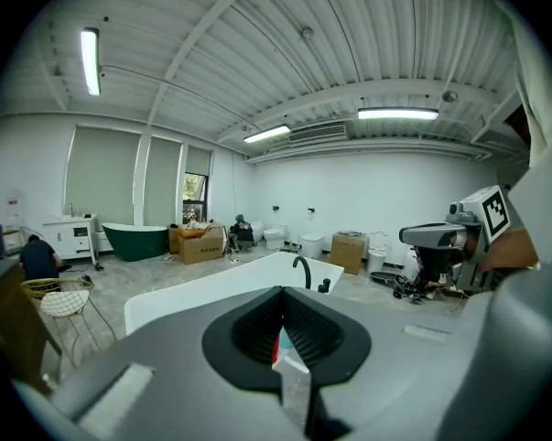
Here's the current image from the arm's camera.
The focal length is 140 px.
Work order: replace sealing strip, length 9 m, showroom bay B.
Need to know the nearer one: the point at (374, 213) or the tub near (205, 292). Answer: tub near (205, 292)
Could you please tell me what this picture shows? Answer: It shows a wide-angle view from a robot's gripper in a white room with bathtubs, toilets, cardboard boxes and other robotic equipment.
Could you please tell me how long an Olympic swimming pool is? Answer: 50 metres
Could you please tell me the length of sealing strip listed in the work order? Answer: 9 m
What's the distance from my viewpoint to the point at (359, 153) in m? No need to be exact. Answer: 2.6
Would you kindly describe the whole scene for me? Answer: A dark gripper sits in the foreground, with a white bathtub and a black faucet just beyond it. Further back are a dark green bathtub, cardboard boxes and several toilets along white walls, and a robotic device with a black-and-white square marker is on the right. A person in dark clothing is low down near a wire chair on the left, and bright lights hang from a corrugated white ceiling.
